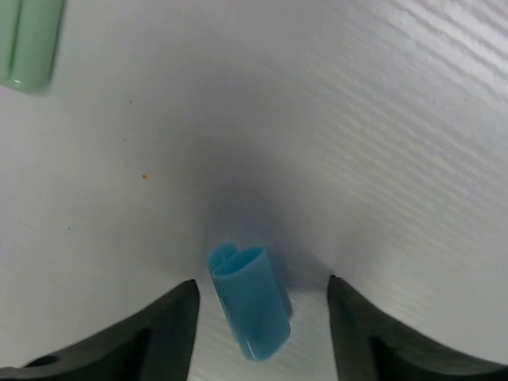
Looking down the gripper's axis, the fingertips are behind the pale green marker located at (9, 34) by 1.5 inches.
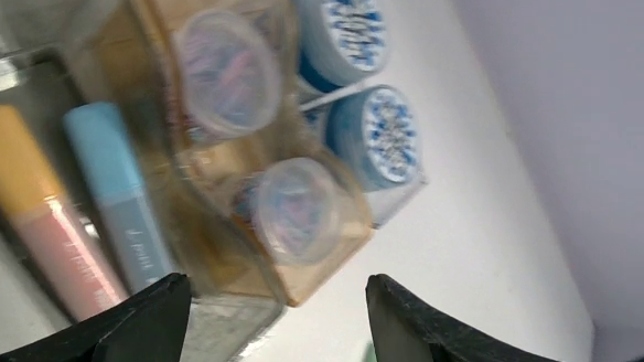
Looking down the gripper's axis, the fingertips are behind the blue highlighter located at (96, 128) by 2.8 inches.
